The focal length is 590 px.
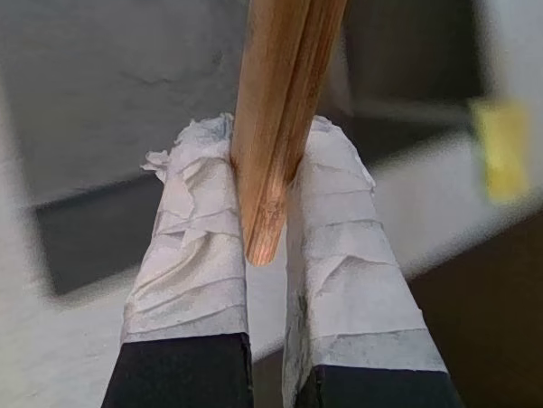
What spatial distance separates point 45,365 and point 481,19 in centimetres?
52.9

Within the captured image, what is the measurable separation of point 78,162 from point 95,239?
51 mm

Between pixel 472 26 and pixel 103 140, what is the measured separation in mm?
430

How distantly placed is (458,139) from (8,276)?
45.7 centimetres

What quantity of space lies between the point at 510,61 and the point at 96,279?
1.696 feet

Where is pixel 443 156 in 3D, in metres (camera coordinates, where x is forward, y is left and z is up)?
(0.597, -0.166, 0.047)

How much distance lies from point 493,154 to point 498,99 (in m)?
0.060

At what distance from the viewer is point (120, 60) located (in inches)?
14.79

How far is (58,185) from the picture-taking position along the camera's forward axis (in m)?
0.351

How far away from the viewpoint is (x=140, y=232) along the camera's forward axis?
0.394 metres

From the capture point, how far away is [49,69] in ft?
1.115

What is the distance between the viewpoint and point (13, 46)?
12.70 inches

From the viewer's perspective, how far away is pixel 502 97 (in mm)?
660

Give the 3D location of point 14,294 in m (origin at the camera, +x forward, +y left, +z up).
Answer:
(0.341, 0.155, -0.055)

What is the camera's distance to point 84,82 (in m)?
0.357

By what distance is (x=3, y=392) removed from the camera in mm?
342

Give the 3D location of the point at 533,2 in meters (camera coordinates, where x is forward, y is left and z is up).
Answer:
(0.664, -0.284, 0.221)

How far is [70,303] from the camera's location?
1.192 feet
